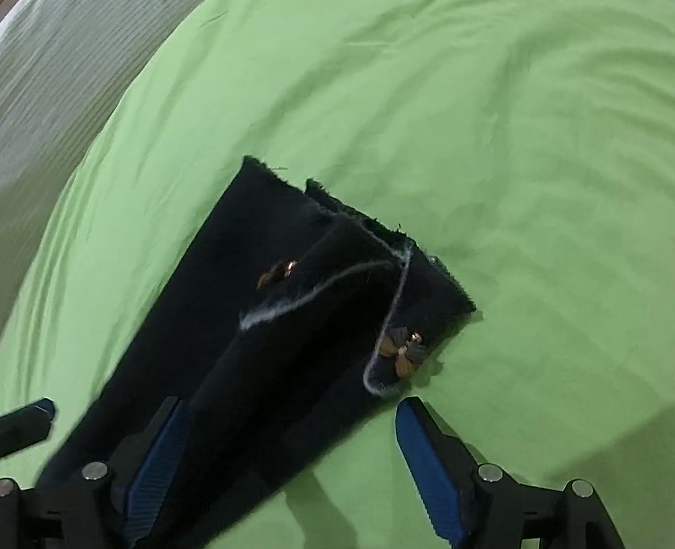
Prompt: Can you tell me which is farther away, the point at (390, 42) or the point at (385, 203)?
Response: point at (390, 42)

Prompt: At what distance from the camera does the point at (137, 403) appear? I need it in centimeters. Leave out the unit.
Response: 18.3

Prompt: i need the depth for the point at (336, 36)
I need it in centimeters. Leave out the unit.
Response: 25.3

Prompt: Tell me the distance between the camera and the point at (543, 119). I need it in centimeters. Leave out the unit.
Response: 14.6

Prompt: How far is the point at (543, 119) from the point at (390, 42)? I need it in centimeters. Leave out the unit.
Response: 13.2

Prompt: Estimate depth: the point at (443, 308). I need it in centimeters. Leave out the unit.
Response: 12.8

